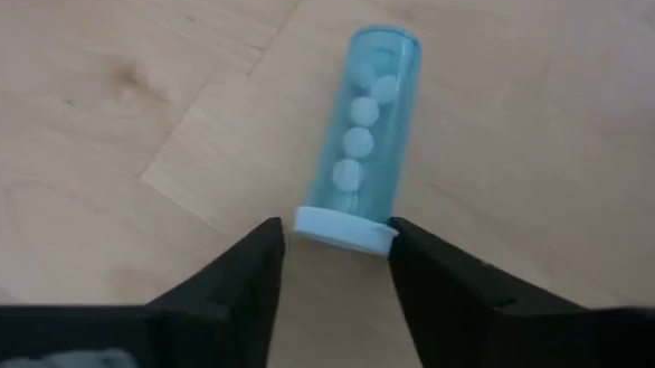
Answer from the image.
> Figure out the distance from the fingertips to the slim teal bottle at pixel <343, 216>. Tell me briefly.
The distance from the fingertips to the slim teal bottle at pixel <343, 216> is 2.1 centimeters.
